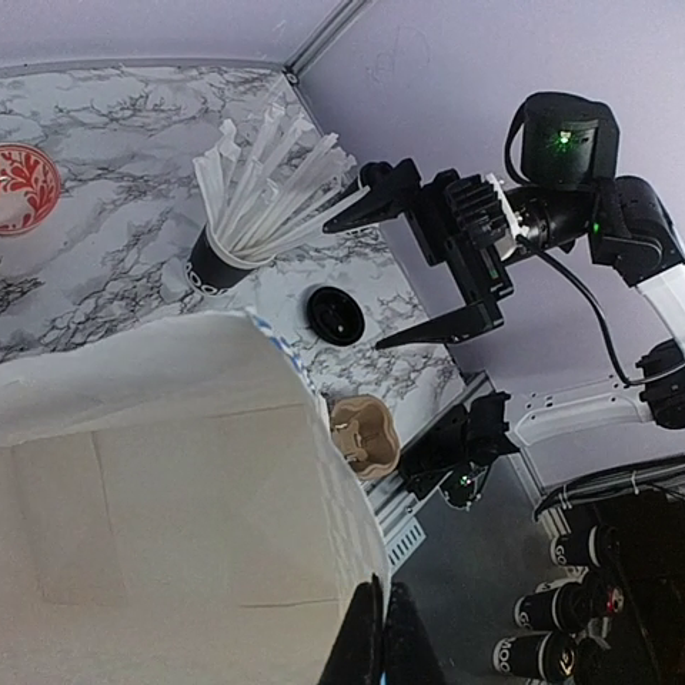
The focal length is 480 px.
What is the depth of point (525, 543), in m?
0.81
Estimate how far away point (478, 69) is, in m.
0.70
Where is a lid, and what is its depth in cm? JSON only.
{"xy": [336, 320], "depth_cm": 67.8}
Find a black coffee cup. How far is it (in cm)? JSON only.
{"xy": [545, 657], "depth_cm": 59.3}
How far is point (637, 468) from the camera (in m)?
0.76
